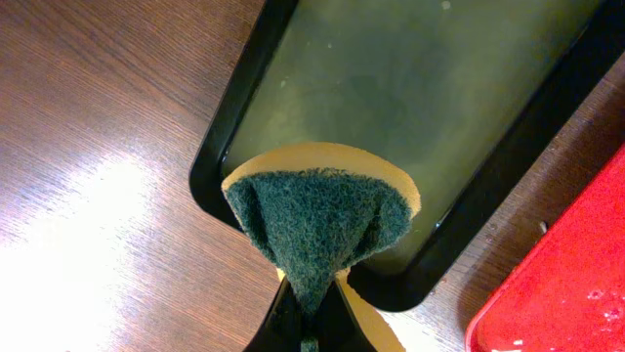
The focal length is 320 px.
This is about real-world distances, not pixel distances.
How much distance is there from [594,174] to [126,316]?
42.2cm

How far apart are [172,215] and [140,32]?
150 millimetres

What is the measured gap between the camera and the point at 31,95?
10.52 inches

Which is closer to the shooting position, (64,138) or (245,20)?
(245,20)

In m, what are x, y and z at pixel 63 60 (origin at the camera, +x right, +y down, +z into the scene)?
(-0.204, -0.095, 0.256)

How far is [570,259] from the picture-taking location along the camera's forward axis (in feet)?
0.788

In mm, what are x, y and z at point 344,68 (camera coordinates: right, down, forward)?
(22, -78, 228)

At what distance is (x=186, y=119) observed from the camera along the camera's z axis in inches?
10.04

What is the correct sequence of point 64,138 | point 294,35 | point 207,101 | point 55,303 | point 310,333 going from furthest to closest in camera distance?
point 55,303
point 64,138
point 207,101
point 294,35
point 310,333

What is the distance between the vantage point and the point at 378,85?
228 mm

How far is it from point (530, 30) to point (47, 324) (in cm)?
50.5

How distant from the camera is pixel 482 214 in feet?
0.688

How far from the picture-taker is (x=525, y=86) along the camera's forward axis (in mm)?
216

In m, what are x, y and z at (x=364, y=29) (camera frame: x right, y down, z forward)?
(0.036, -0.103, 0.220)

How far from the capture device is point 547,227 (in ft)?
0.786

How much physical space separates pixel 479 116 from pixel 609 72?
8.5cm

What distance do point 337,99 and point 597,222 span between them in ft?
0.695

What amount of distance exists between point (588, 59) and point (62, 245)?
444 mm

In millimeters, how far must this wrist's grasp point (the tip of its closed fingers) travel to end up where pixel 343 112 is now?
164

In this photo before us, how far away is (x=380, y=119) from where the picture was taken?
0.767 feet

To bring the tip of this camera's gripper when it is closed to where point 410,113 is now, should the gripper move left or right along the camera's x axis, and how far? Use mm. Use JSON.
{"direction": "right", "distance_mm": 71}

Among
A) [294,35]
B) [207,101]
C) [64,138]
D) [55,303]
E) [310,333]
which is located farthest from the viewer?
[55,303]

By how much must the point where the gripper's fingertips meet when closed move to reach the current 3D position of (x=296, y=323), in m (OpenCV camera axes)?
(-0.003, -0.003, -0.029)

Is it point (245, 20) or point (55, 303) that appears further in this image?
point (55, 303)

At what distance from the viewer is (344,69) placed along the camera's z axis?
22.9 centimetres

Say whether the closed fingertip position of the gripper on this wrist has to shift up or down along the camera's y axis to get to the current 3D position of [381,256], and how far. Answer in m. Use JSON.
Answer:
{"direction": "down", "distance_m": 0.032}
